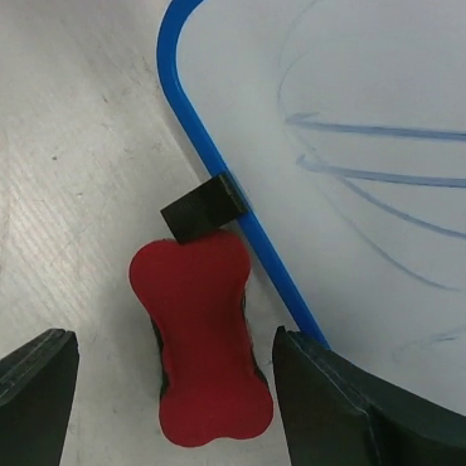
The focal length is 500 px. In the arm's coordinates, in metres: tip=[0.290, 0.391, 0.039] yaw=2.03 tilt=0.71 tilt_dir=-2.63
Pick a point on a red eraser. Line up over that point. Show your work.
Red eraser: pixel (190, 285)
Going straight down, the gripper lands at: (167, 321)
Offset right in the picture ~ 0.007 m
Offset up in the picture ~ 0.012 m
Picture right, in the arm's axes = (cos(yaw), sin(yaw)) = (cos(2.03), sin(2.03)) = (-0.443, 0.896)
Picture up, in the arm's axes = (-sin(yaw), cos(yaw)) = (-0.896, -0.443)
Move = offset right * picture right + offset up * picture up = 0.007 * (-0.443, 0.896) + 0.012 * (-0.896, -0.443) = (-0.014, 0.001) m
Target = tip + move = (0.290, 0.391) + (-0.014, 0.001) = (0.276, 0.392) m
Length of the move = sqrt((-0.014)**2 + 0.001**2) = 0.014 m
Lined up to begin with (within 0.02 m)? 0.014 < 0.02, so yes
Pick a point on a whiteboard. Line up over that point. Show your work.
Whiteboard: pixel (388, 115)
Going straight down, the gripper lands at: (167, 321)
Offset right in the picture ~ 0.053 m
Offset up in the picture ~ 0.060 m
Picture right, in the arm's axes = (cos(yaw), sin(yaw)) = (cos(2.03), sin(2.03)) = (-0.443, 0.896)
Picture up, in the arm's axes = (-sin(yaw), cos(yaw)) = (-0.896, -0.443)
Move = offset right * picture right + offset up * picture up = 0.053 * (-0.443, 0.896) + 0.060 * (-0.896, -0.443) = (-0.077, 0.021) m
Target = tip + move = (0.290, 0.391) + (-0.077, 0.021) = (0.213, 0.412) m
Length of the move = sqrt((-0.077)**2 + 0.021**2) = 0.080 m
Lined up to begin with (within 0.02 m)? 0.080 >= 0.02, so no
